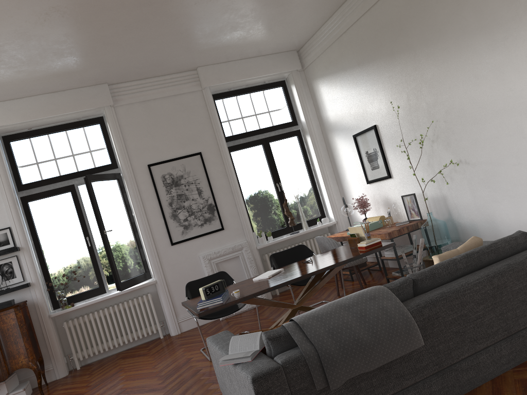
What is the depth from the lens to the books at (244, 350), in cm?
290.6
